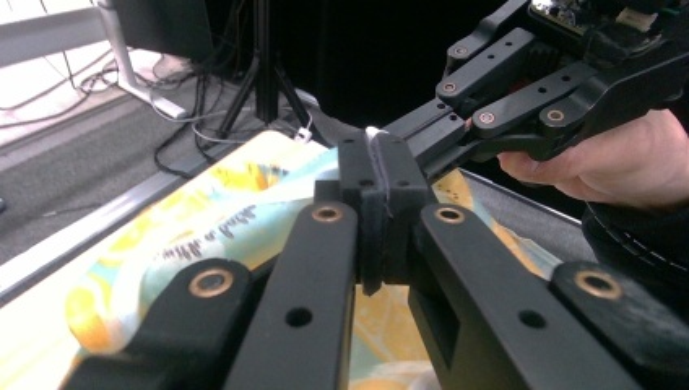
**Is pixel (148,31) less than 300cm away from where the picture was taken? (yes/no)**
yes

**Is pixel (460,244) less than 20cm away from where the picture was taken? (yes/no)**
yes

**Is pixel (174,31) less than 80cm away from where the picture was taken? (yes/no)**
no

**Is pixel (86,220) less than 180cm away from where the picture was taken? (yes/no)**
yes

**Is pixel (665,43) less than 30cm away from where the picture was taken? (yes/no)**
yes

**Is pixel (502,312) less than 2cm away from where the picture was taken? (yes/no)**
no

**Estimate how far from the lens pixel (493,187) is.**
160cm

